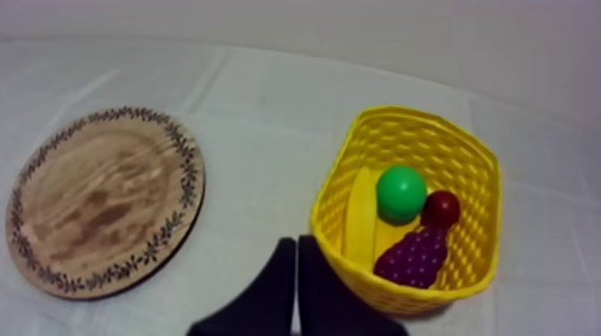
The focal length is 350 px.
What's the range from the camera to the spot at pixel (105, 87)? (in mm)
It's roughly 510 millimetres from the lens.
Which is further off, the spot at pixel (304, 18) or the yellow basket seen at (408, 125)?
Looks like the spot at pixel (304, 18).
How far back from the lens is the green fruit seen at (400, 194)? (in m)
That's 0.374 metres.
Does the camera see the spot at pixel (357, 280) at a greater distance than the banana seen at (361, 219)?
Nope.
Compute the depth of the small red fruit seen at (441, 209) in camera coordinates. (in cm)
Roughly 37.6 centimetres.
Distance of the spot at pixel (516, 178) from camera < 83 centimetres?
Yep.
